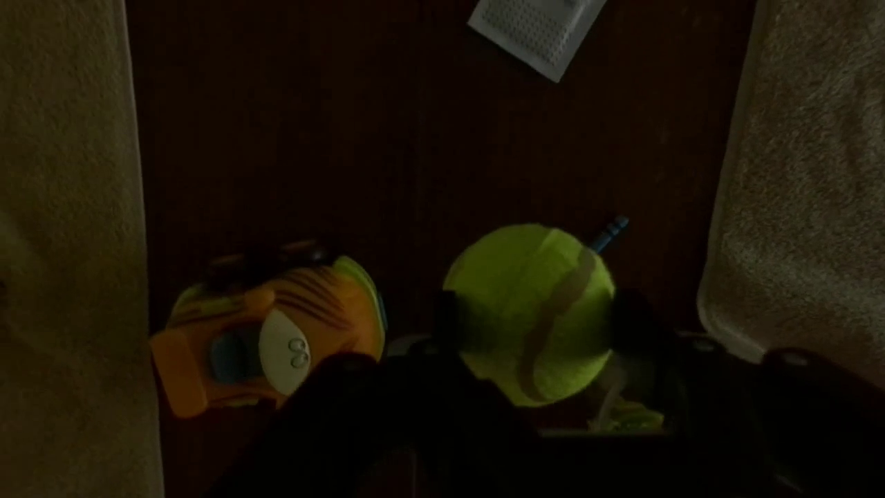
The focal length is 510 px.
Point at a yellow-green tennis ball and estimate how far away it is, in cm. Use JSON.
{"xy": [511, 272], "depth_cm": 16.4}
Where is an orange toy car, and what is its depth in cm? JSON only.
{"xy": [276, 332], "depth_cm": 26.6}
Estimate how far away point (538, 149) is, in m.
0.316
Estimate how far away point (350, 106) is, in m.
0.304
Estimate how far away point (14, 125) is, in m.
0.287
